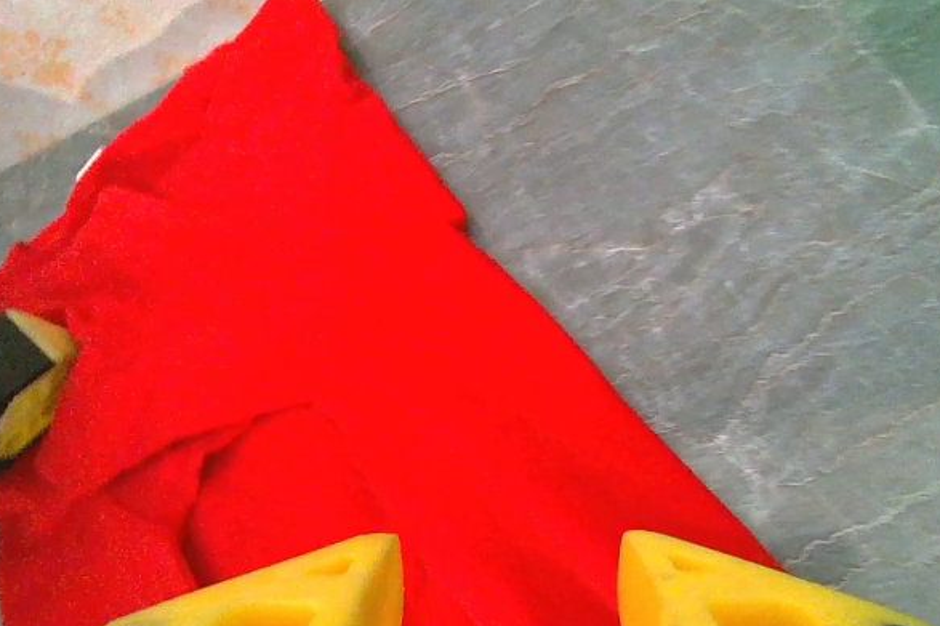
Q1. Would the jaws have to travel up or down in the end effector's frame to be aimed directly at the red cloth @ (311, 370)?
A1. Shift down.

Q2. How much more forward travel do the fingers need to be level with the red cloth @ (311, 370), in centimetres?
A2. It's 15 cm.

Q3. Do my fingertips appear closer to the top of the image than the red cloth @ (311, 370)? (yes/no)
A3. No.

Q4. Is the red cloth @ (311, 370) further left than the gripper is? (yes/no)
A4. Yes

